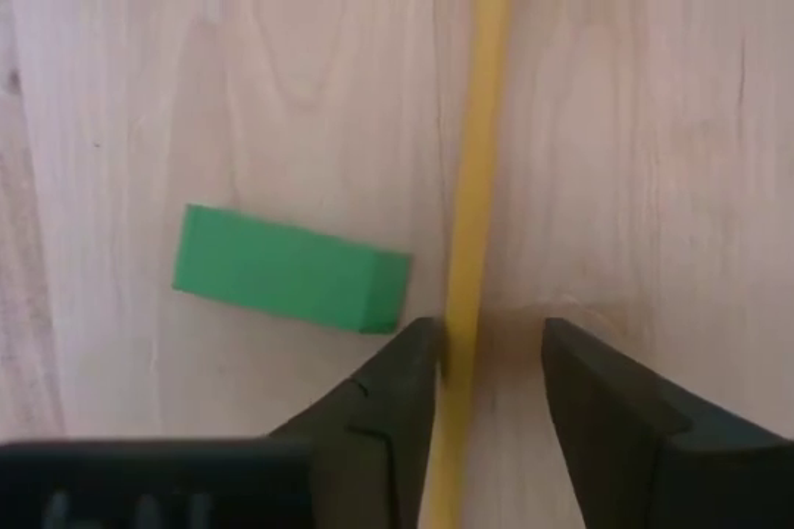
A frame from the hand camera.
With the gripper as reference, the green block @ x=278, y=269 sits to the left.
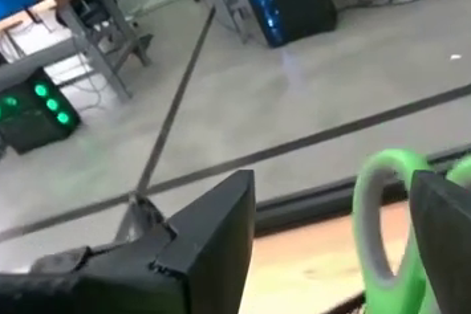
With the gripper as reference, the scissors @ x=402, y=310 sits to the right.
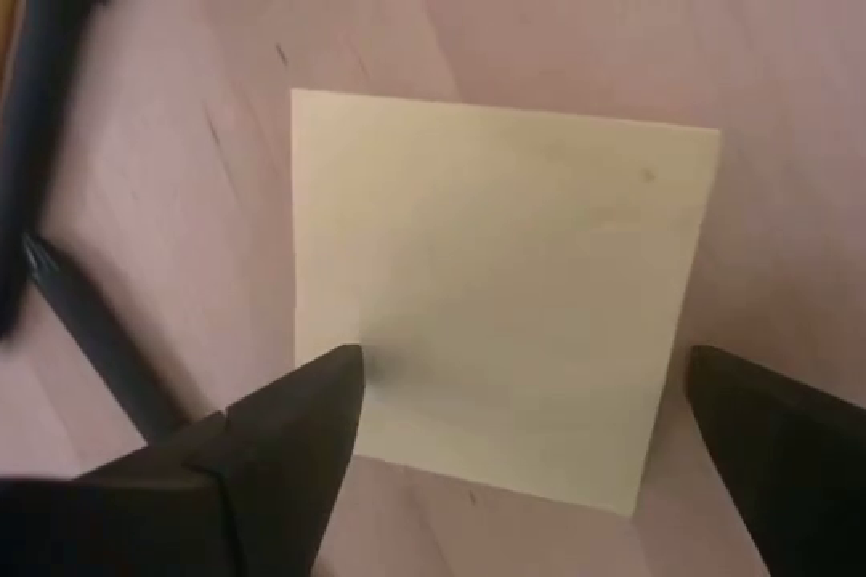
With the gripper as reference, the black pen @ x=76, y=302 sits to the left.
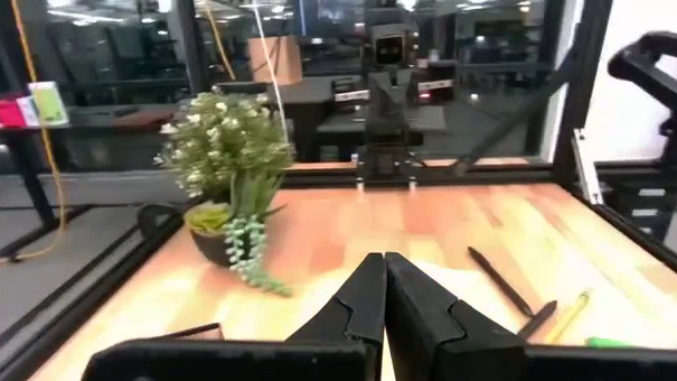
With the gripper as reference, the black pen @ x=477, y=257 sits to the right.
